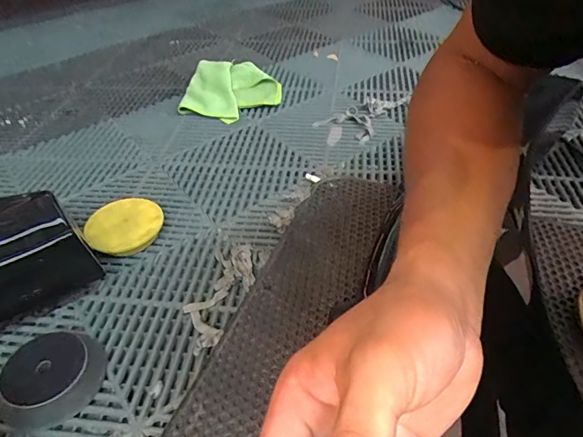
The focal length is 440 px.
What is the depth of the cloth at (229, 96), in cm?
89.5
